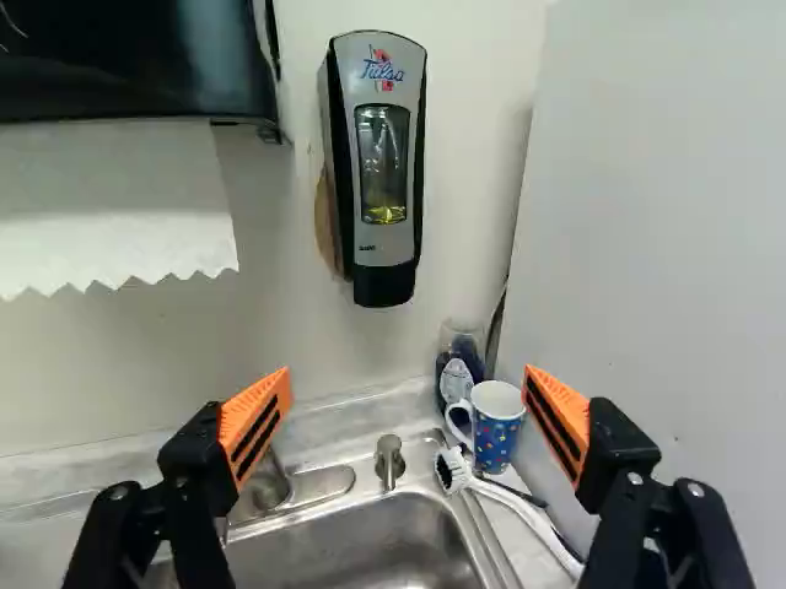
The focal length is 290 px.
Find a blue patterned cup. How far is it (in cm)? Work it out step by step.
Position in the image: (495, 426)
Edges: (470, 390), (513, 452)
Span in the image = √((513 - 470)² + (452 - 390)²) = 75 px
Actual span ≈ 12.2 cm
Depth = focal length × actual span / span in the image = 290 × 12.2 / 75 = 47.2 cm
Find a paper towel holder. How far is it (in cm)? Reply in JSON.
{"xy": [135, 61], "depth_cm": 15.0}
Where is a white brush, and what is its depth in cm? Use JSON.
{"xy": [510, 503], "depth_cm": 45.0}
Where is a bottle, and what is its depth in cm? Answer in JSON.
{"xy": [459, 366], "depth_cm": 51.3}
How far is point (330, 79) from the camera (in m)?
0.294
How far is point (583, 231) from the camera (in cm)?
35.6
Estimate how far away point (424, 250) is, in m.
0.491
